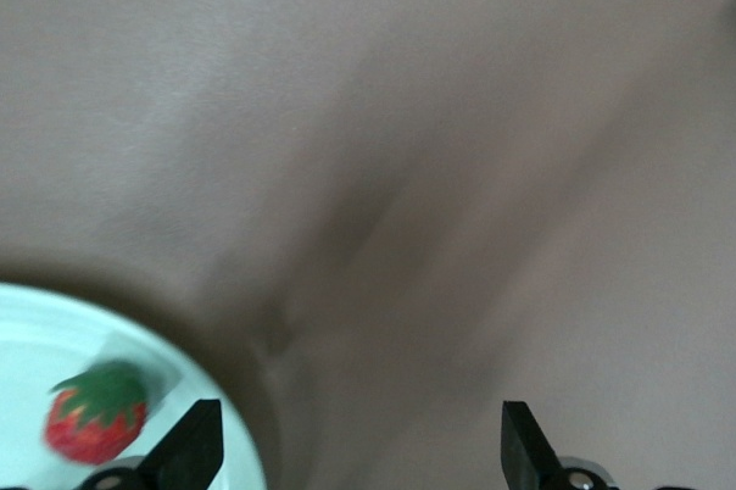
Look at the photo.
Input: To close up the packing gap between the gripper and the red strawberry at (99,410), which direction should the red strawberry at (99,410) be pushed, as seen from the camera, right or left?
[1] right
[2] left
Output: [1] right
Input: Sorting detections by x descending, would the red strawberry at (99,410) come before or after an object sitting exactly at the image centre?
[1] after
[2] before
Output: [1] after
